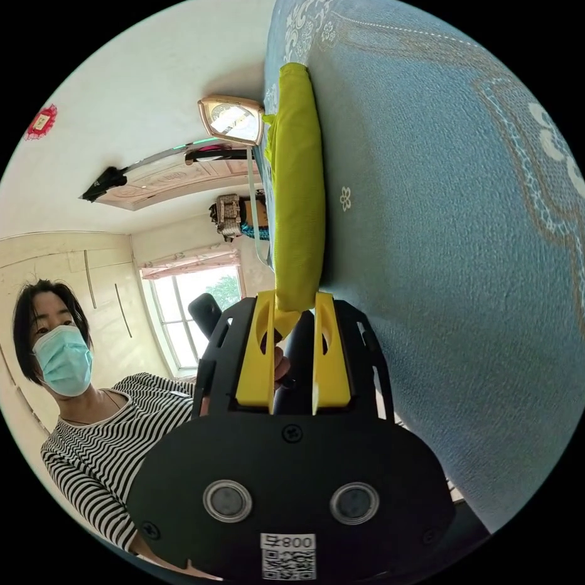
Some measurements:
What is the depth value of pixel (151, 252)? I need it in m.

3.25

Estimate depth: pixel (206, 248). I need it in m.

3.41

does the camera sit more than 3 metres from pixel (252, 270)
Yes or no?

yes

Please tell me the depth of pixel (226, 221) as seen from the camera. I need it in m.

2.56

Depth of pixel (171, 277) minus depth of pixel (191, 215)? I need it in m.

0.65

